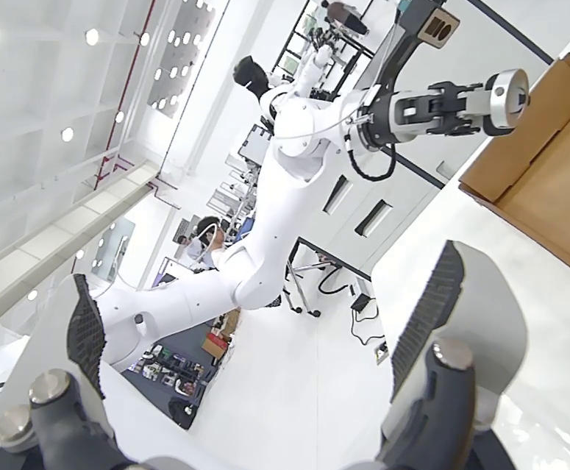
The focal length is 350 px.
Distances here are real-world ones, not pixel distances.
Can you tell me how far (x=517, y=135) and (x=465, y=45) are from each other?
440 mm

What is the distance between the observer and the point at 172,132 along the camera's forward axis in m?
6.264

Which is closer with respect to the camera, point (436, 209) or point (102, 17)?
point (436, 209)

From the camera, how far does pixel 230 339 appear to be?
4.918m

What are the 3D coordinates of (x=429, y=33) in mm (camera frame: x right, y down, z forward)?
(152, -214, 386)

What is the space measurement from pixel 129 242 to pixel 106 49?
9.949 ft

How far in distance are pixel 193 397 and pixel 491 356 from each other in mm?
5055

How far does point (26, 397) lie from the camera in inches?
2.90

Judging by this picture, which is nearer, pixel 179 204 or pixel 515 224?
pixel 515 224

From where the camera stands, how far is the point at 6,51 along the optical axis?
373.8 cm

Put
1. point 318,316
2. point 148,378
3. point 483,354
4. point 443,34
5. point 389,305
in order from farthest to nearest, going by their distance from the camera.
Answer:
point 148,378
point 318,316
point 389,305
point 443,34
point 483,354

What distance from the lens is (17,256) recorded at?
16.639 ft

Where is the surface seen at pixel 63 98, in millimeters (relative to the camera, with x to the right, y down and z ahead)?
(-3148, -1905, 4886)

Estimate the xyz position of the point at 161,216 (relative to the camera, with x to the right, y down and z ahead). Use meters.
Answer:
(-2.223, -0.301, 6.099)

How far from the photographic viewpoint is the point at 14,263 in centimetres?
497.9

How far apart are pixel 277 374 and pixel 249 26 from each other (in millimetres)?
5351

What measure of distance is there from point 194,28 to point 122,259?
4.094 metres

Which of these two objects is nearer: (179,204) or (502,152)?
(502,152)

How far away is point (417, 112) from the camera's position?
371mm

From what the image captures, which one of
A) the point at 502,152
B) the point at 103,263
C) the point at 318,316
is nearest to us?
the point at 502,152

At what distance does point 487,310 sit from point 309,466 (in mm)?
2213

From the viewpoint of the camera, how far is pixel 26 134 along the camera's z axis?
4592 millimetres

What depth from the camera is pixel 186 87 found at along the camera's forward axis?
6129 mm
